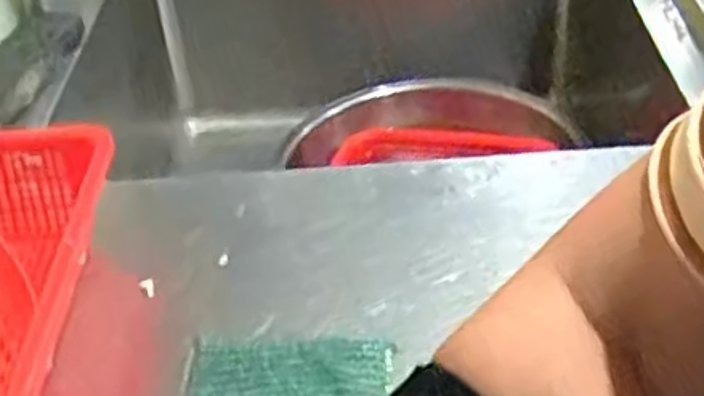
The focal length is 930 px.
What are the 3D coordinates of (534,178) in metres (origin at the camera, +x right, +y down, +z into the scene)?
(0.129, -0.014, 0.649)

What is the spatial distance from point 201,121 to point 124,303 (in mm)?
682

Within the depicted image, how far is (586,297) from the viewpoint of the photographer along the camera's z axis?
0.289 metres

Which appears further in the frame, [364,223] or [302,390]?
[364,223]

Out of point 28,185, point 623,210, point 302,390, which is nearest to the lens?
point 623,210

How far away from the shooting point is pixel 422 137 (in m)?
1.163

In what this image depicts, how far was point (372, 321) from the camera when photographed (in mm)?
564

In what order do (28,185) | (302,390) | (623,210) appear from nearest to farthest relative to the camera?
(623,210) < (302,390) < (28,185)

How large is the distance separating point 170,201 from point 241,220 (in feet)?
0.191

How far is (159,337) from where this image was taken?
598 mm

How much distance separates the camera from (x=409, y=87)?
1.173 meters

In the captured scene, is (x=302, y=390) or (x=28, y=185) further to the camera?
(x=28, y=185)

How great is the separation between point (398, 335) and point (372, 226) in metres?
0.094

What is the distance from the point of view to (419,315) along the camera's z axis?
0.567 m

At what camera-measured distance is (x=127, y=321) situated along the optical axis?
23.57 inches

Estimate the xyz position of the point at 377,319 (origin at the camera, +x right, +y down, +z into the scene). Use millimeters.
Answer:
(16, 74, 564)

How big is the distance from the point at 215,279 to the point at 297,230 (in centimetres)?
6.3

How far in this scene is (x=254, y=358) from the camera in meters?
0.523

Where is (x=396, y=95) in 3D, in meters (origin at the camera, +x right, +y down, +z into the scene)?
(0.057, -0.129, 1.168)

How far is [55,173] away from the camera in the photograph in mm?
613

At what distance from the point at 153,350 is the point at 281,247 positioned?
10.5 cm

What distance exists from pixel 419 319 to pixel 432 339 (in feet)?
0.056

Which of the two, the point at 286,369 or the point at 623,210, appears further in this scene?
the point at 286,369
